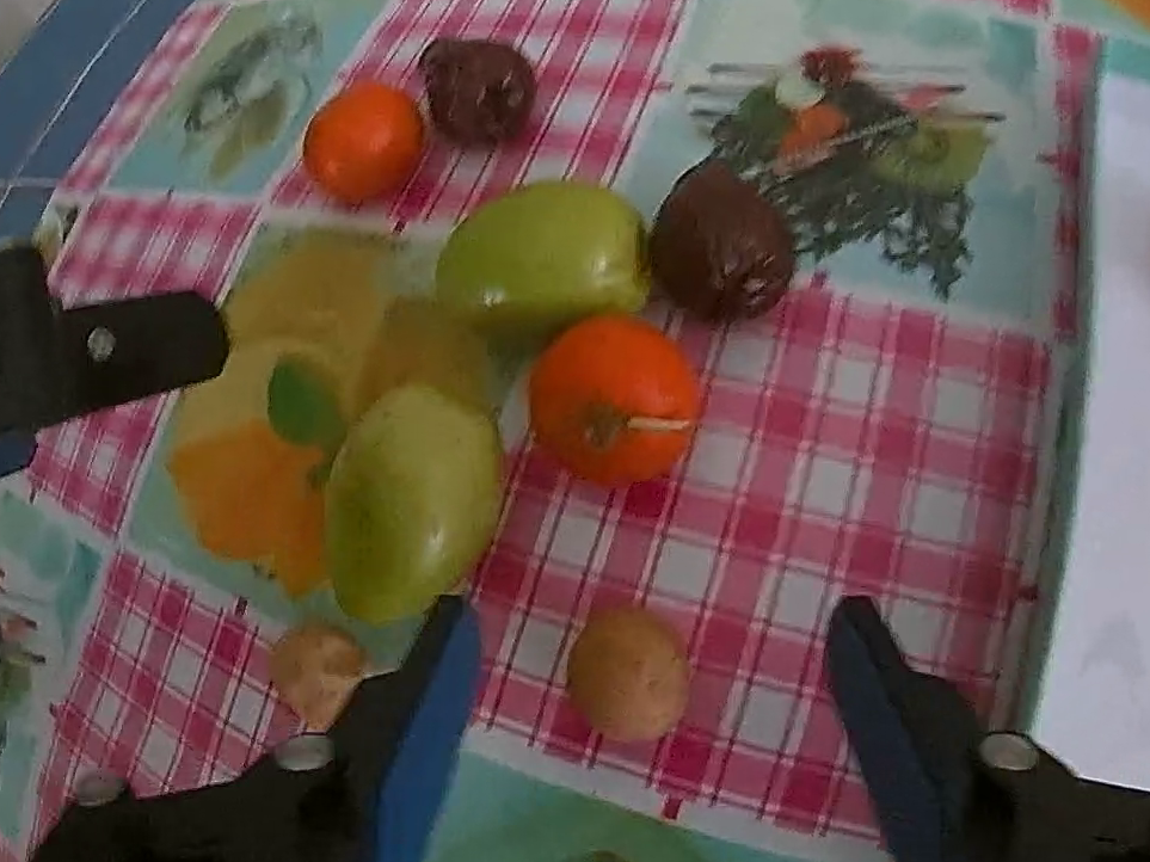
> Estimate how far from the lens the small beige fruit seen at (x=627, y=677) is. Report lengths in cm. Reply in plain English.
Its depth is about 13.1 cm.
> How wide is the small beige fruit seen at (x=627, y=677) where the fingers would close on it? Report lengths in cm. Reply in plain English.
I'd estimate 2.3 cm.
> Give me the range from the camera to the dark date-like fruit seen at (x=481, y=90). Report lengths in cm. Reply in plain English.
Close to 18.8 cm.
